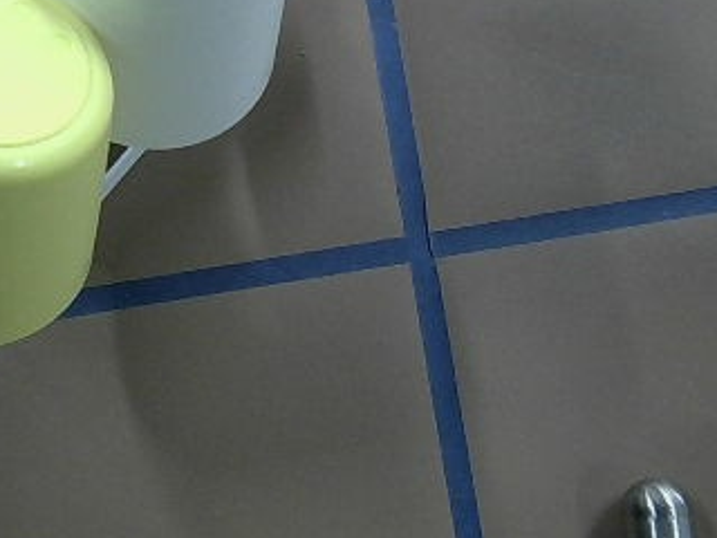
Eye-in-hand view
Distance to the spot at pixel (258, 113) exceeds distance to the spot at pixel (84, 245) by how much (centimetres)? roughly 10.8 centimetres
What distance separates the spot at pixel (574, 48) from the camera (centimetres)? roughly 39.5 centimetres
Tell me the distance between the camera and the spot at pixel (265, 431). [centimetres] roughly 37.7 centimetres
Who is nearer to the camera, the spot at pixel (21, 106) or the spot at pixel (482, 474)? the spot at pixel (21, 106)
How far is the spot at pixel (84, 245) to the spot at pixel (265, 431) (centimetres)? roughly 12.5 centimetres
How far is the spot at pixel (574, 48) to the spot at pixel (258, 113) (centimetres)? roughly 12.0 centimetres
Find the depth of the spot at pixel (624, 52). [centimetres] roughly 39.5 centimetres
